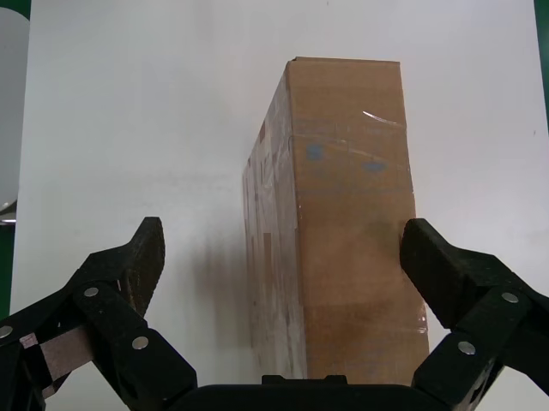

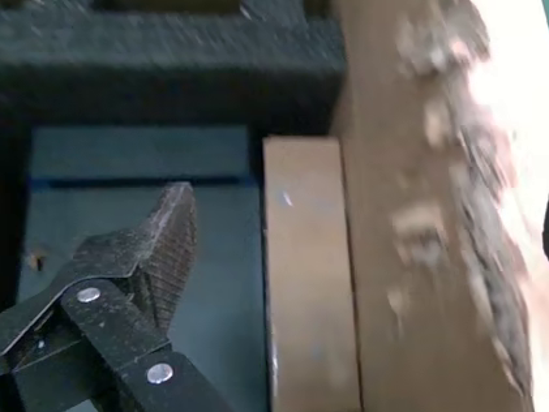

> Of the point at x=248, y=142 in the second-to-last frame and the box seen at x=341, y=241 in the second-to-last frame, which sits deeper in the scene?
Of the point at x=248, y=142 in the second-to-last frame and the box seen at x=341, y=241 in the second-to-last frame, the more distant from the viewpoint is the point at x=248, y=142 in the second-to-last frame.
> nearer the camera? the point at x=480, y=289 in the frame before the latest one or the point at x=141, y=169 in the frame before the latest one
Of the point at x=480, y=289 in the frame before the latest one and the point at x=141, y=169 in the frame before the latest one, the one in front from the camera's view is the point at x=480, y=289 in the frame before the latest one.
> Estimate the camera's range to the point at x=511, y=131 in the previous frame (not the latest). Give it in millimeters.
From the lens, the point at x=511, y=131 in the previous frame (not the latest) is about 422 mm away.
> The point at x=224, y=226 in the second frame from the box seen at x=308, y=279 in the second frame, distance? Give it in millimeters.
A string stretched from the point at x=224, y=226 in the second frame to the box seen at x=308, y=279 in the second frame would measure 83 mm.
